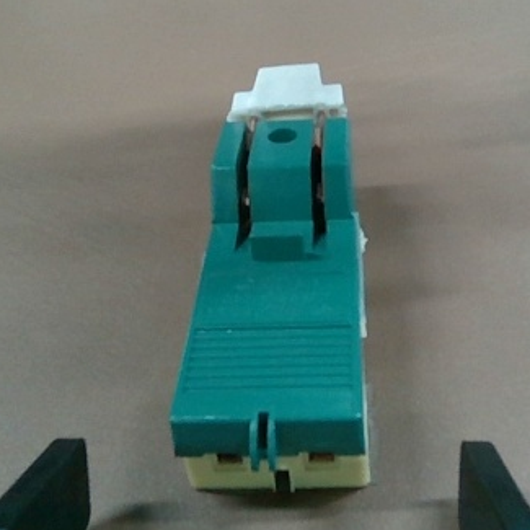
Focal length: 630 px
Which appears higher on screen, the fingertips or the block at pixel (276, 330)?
The block at pixel (276, 330)

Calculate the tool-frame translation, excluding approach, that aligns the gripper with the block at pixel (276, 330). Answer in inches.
Right by 0.1 inches; up by 1.6 inches

